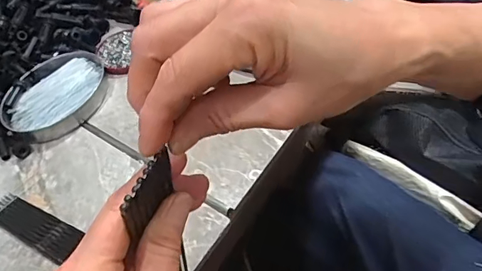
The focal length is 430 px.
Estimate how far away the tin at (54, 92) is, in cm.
54.8
